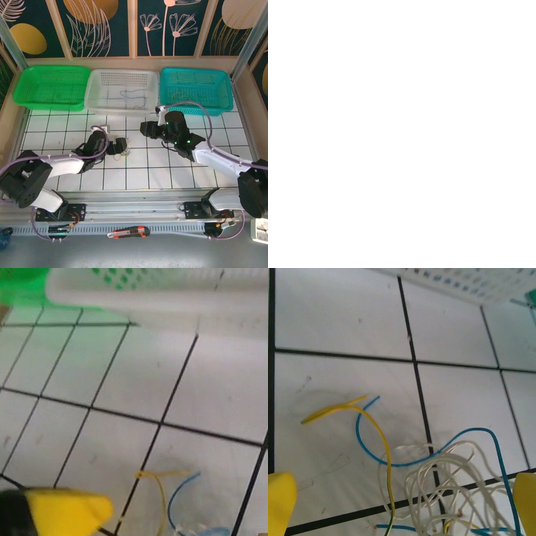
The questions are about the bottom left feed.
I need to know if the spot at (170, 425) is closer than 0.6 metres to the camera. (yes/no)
yes
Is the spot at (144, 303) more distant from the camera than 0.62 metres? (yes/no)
no
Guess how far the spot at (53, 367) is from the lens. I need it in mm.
501 millimetres
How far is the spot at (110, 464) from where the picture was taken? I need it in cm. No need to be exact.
36 centimetres
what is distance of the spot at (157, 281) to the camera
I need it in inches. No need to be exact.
16 inches
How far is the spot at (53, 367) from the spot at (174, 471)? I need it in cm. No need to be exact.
25 centimetres
